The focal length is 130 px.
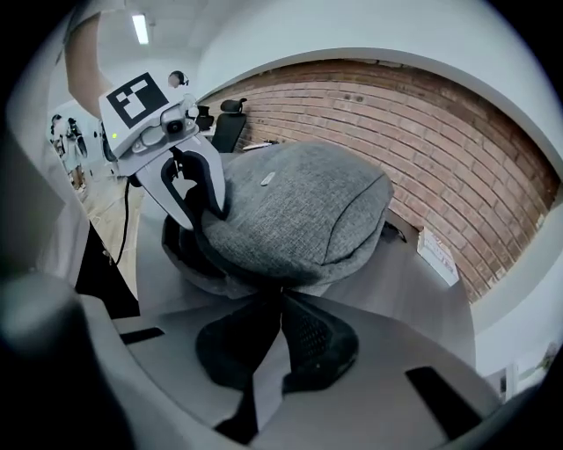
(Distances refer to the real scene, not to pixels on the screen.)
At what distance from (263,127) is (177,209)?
1224mm

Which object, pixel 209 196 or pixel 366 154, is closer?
pixel 209 196

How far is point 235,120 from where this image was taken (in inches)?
40.65

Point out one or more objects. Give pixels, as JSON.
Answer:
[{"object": "brick wall", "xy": [422, 133]}]

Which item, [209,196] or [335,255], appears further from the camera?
[209,196]

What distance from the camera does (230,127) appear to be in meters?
1.067

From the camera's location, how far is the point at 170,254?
0.379 feet

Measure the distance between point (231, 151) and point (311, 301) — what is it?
1387 millimetres

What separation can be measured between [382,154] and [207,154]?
0.691 metres

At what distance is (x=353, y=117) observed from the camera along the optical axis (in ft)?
1.667

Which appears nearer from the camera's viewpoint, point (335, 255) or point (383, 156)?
point (335, 255)

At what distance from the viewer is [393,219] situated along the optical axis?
45.8 cm

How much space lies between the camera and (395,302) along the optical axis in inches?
6.49

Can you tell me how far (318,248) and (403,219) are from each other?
2.171 feet

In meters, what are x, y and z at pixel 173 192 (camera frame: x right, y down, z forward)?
(-0.120, -0.038, 0.122)

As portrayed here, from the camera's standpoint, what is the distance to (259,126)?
3.401 ft

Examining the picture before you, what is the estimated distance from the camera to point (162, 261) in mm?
137

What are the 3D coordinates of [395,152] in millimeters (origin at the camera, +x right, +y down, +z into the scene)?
(500, -326, 431)
